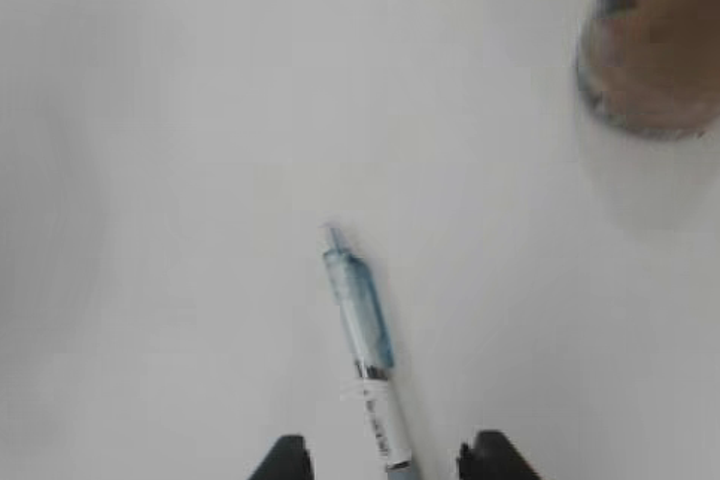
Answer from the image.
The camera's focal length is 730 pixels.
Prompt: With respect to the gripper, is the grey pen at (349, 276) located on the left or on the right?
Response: left

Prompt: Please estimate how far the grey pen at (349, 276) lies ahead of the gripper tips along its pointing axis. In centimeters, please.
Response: 15.4

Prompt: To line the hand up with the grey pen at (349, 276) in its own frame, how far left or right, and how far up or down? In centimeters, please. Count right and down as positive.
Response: [-1.0, 3.2]

